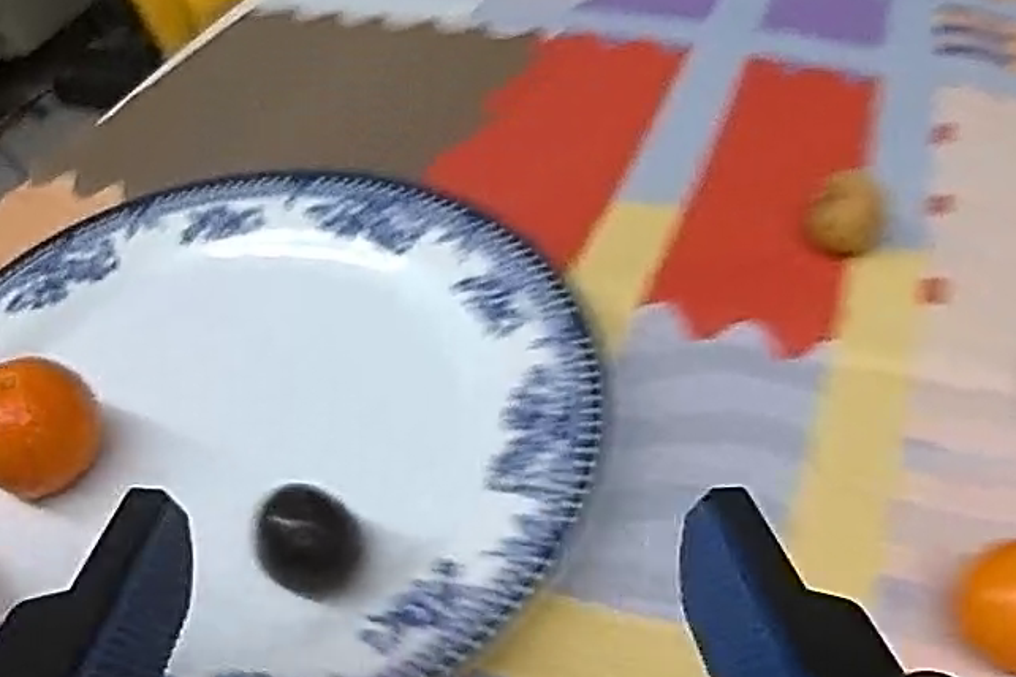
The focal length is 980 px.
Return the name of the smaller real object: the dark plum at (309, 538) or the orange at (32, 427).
The dark plum
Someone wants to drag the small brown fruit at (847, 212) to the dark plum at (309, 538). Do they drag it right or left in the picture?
Left
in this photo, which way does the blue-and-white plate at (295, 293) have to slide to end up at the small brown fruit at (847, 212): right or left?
Right
